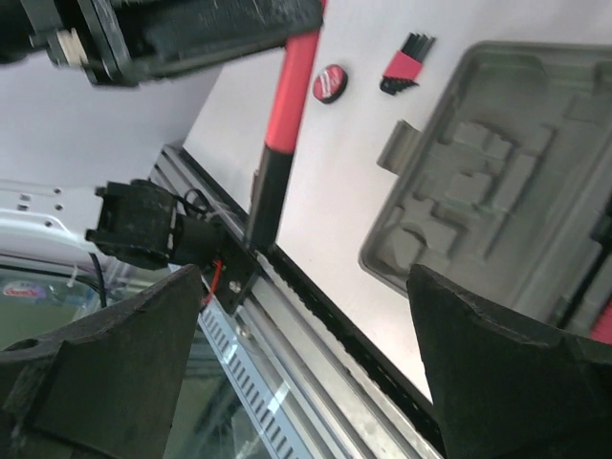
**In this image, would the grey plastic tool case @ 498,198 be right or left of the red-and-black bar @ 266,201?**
right

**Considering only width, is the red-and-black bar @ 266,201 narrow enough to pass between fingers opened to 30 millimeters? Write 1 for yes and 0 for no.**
1

